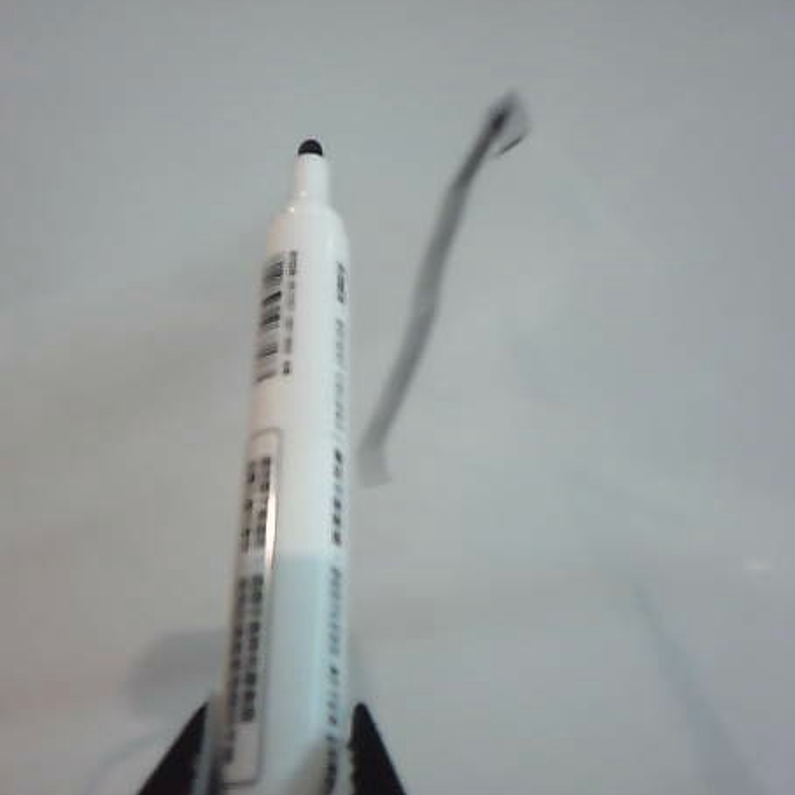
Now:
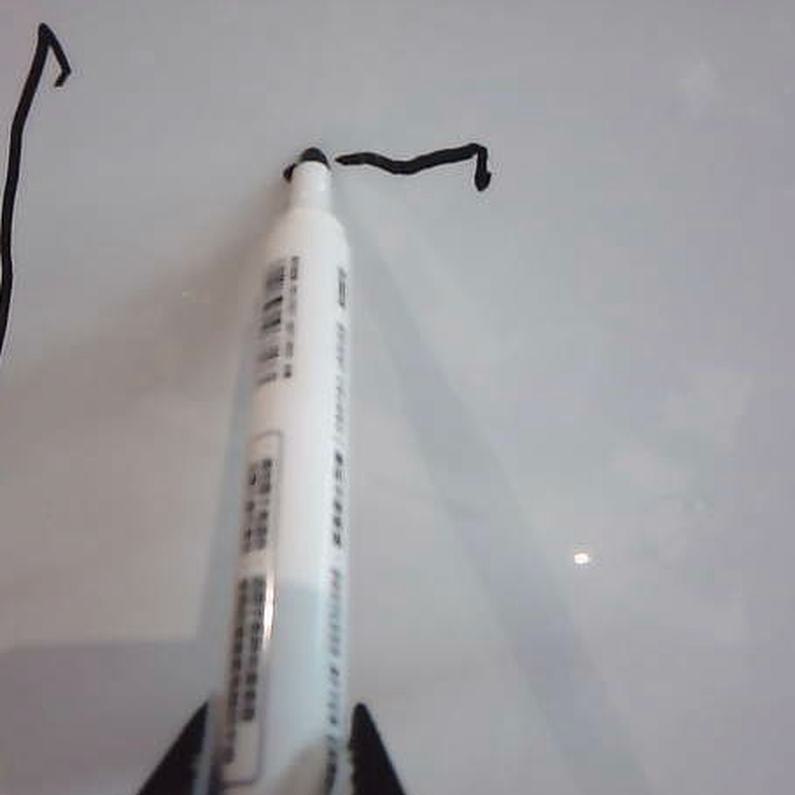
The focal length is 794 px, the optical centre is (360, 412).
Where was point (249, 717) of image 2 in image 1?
on the gripper
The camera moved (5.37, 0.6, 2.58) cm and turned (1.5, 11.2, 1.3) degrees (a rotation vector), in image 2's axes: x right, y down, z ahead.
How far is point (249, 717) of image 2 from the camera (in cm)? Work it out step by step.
In image 1: it moves with the camera, so can't triangulate
Depth ≈ 8.9 cm
